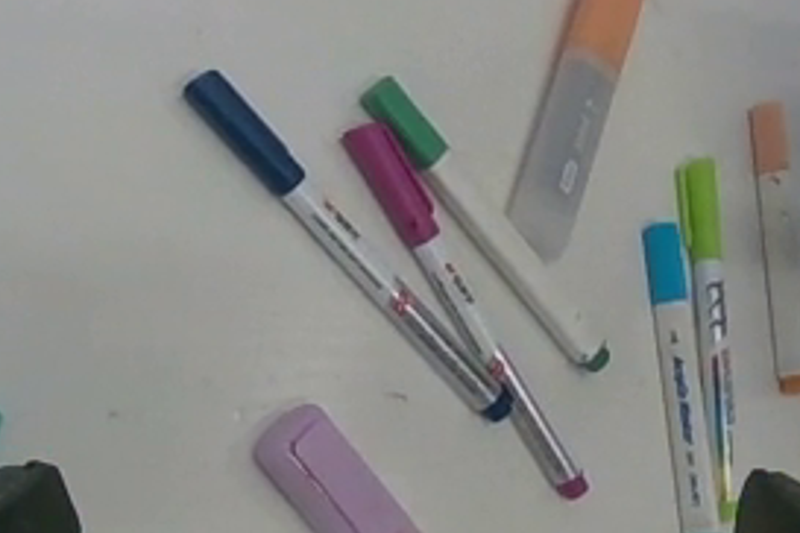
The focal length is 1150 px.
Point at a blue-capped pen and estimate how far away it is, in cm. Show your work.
Position in the image: (209, 95)
Endpoints: (196, 80), (506, 416)
Span in the image = √((506 - 196)² + (416 - 80)²) = 457 px
True span ≈ 13.9 cm
Distance from the camera = focal length × true span / span in the image = 1150 × 13.9 / 457 = 35.0 cm
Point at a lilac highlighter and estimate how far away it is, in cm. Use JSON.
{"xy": [300, 452], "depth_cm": 31.3}
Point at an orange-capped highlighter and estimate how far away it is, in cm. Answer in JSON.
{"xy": [602, 30], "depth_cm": 41.1}
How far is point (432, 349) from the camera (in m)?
0.357
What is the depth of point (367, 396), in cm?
34.8
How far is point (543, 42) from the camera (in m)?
0.416
